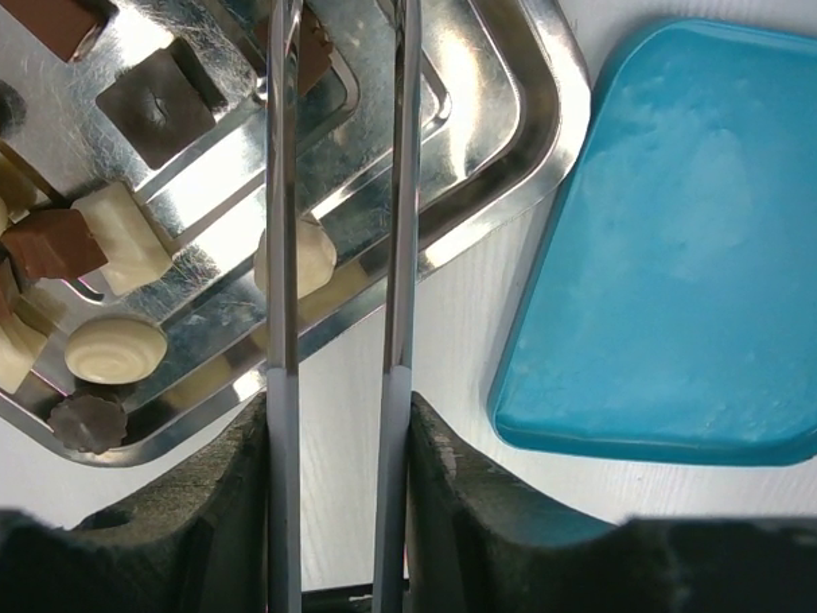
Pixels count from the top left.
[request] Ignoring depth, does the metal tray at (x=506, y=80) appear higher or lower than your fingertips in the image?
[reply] higher
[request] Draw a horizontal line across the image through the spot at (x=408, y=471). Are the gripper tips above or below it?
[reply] above
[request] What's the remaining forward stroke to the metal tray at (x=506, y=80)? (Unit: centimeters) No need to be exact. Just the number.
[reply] 11
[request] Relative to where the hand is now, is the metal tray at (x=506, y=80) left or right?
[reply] right
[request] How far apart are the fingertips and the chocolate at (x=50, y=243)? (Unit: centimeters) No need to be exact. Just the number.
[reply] 11
